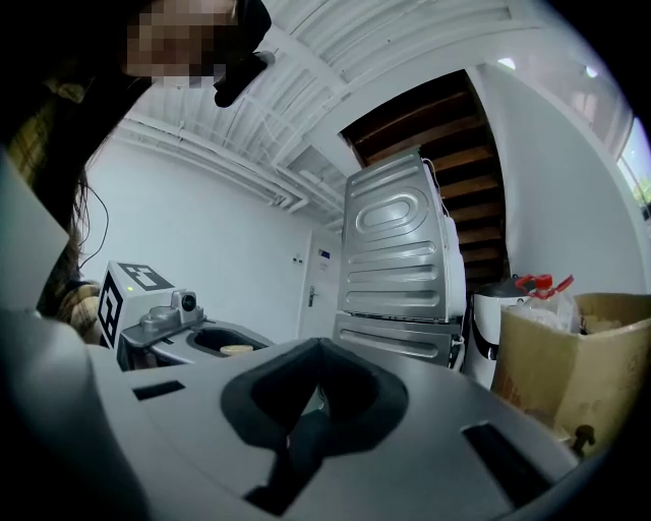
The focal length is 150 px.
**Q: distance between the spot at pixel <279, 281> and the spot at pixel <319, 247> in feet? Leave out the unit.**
3.0

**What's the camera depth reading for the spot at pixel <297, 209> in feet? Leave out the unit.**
7.0

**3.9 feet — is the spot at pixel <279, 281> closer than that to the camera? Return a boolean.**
False

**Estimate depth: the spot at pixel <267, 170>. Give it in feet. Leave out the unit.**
5.3

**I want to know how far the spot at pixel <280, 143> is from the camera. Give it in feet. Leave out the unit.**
4.7

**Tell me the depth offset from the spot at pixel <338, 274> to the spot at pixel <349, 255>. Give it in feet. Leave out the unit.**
-6.7

